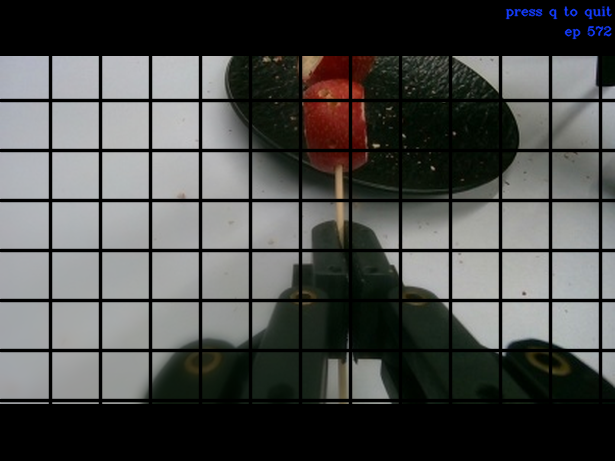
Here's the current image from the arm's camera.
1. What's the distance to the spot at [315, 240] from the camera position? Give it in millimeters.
95 mm
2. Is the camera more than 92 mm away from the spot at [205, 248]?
yes
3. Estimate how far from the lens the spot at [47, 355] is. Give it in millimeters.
119 mm
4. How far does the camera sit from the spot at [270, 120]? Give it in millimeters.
193 mm
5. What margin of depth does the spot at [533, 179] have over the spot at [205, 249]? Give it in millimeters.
69 mm
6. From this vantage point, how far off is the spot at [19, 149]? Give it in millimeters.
176 mm
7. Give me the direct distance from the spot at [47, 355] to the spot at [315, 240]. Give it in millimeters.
113 mm
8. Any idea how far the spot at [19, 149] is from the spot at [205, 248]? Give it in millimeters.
126 mm
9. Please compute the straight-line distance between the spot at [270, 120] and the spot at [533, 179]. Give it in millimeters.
189 mm
